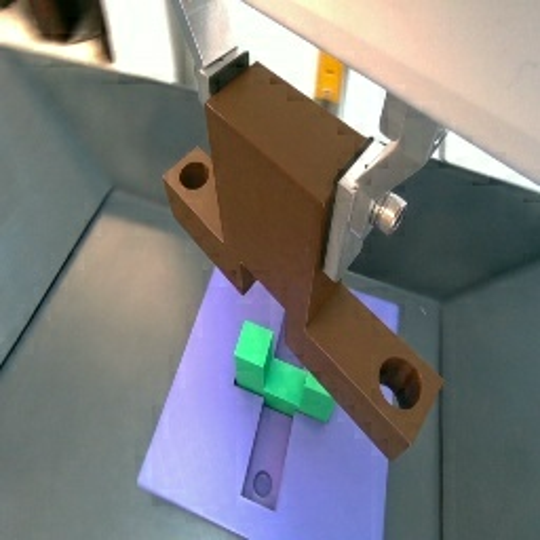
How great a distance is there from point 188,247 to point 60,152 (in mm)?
220

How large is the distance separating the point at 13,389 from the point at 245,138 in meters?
0.436

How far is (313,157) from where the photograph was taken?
0.115m

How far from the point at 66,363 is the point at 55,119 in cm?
27.5

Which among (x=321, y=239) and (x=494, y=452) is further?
(x=494, y=452)

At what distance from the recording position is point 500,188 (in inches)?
14.35

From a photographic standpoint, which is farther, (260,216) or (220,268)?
(220,268)

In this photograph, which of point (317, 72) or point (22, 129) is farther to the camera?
point (22, 129)

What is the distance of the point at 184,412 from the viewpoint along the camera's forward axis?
0.342m

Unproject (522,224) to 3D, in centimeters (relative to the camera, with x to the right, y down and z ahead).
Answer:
(29.8, -3.9, 37.6)

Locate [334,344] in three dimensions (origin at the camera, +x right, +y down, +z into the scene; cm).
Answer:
(3.5, 2.8, 16.3)

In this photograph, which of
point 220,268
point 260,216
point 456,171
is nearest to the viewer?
point 260,216

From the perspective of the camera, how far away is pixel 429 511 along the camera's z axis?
13.92 inches

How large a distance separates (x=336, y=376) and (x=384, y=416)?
26mm

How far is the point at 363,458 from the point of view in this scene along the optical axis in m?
0.325

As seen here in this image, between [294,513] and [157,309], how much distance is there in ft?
0.870

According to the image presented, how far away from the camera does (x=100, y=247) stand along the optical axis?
1.627 feet

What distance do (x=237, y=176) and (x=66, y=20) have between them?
82.7cm

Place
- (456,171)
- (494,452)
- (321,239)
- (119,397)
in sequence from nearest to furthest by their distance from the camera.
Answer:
(321,239)
(494,452)
(456,171)
(119,397)

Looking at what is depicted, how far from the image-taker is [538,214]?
1.197ft

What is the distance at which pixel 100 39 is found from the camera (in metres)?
0.741

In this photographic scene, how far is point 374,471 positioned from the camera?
32.0cm

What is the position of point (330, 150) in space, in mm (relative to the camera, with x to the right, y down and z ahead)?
(23, -32, 116)
